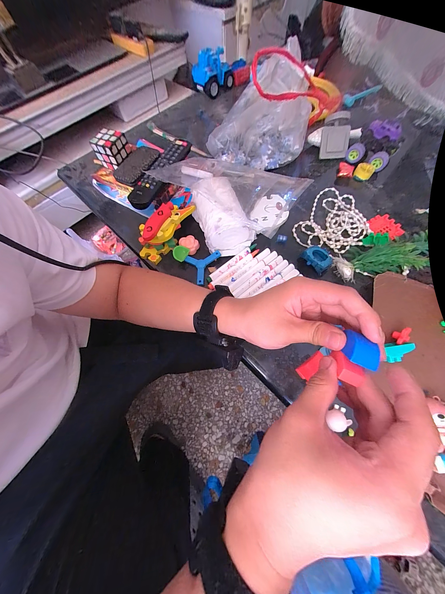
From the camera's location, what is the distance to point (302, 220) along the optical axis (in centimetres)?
37.1

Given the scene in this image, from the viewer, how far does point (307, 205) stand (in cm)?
38.4

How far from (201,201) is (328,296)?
27.0cm

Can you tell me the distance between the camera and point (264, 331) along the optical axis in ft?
0.647

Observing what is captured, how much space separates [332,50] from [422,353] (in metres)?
1.117

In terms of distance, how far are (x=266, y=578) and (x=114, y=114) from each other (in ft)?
3.744

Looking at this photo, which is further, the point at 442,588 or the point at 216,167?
the point at 442,588

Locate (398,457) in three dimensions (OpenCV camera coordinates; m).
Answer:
(0.093, 0.084, 0.101)

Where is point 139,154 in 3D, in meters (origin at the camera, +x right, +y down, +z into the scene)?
(-0.177, -0.305, 0.412)

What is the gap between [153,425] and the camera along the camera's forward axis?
2.016 ft

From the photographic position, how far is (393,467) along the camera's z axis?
10.0 cm

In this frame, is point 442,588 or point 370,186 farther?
point 442,588

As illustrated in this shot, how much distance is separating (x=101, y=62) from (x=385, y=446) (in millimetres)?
1231

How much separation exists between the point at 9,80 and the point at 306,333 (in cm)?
101.7

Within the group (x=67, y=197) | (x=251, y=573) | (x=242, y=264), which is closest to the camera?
(x=251, y=573)

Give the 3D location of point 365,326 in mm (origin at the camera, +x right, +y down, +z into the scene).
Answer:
(115, 24, 155)

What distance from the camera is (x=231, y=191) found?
337 mm

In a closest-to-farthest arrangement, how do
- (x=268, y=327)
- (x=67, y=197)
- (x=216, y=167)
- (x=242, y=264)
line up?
(x=268, y=327), (x=242, y=264), (x=216, y=167), (x=67, y=197)

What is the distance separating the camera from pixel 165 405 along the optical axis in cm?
63.3

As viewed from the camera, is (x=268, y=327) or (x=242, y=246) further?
(x=242, y=246)

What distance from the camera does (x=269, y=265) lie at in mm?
335

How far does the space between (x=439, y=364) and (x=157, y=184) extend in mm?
539

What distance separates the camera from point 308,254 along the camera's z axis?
1.046 ft
